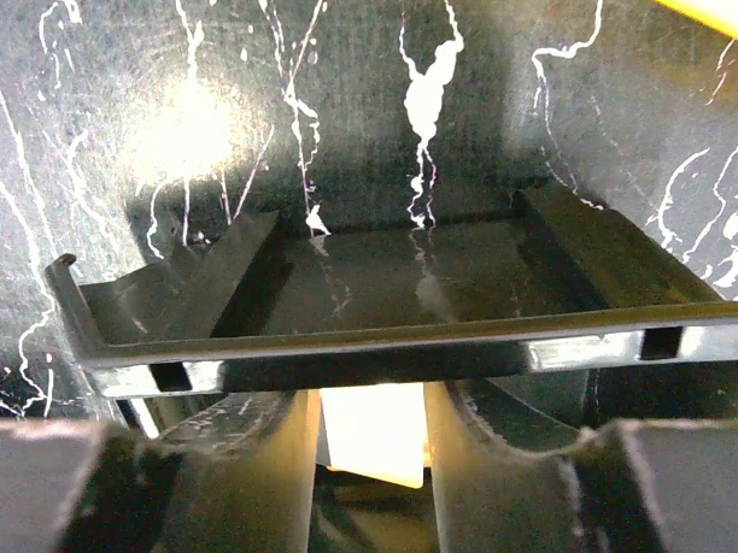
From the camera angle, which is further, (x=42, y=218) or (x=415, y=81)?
(x=42, y=218)

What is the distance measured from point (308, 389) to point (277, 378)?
0.013 m

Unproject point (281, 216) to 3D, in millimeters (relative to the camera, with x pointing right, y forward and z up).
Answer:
(-28, 155, 20)

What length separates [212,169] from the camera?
0.491 feet

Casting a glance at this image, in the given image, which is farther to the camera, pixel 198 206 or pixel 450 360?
pixel 198 206

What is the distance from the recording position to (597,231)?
0.120m

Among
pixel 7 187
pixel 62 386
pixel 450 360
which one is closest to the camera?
pixel 450 360

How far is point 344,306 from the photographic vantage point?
112 mm

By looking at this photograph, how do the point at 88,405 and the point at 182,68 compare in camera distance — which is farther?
the point at 88,405

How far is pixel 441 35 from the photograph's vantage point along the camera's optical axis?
130 millimetres

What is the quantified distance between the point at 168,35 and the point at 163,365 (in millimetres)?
95

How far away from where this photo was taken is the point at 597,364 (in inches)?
3.44

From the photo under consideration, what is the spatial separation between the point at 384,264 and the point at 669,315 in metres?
0.071

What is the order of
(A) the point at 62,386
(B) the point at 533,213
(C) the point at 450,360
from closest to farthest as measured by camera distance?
(C) the point at 450,360
(B) the point at 533,213
(A) the point at 62,386

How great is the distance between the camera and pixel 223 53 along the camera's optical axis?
0.439ft

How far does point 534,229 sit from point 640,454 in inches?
4.26

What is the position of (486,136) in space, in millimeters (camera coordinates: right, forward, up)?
(35, 142, 42)

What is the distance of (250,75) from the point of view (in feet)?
0.448

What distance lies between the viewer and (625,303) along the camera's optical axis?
8.9cm

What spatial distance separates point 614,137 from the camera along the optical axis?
141 millimetres

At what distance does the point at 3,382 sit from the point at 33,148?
107mm

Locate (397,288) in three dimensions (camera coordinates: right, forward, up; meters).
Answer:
(0.007, 0.118, -0.003)

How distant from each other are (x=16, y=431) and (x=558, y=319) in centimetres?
7.9
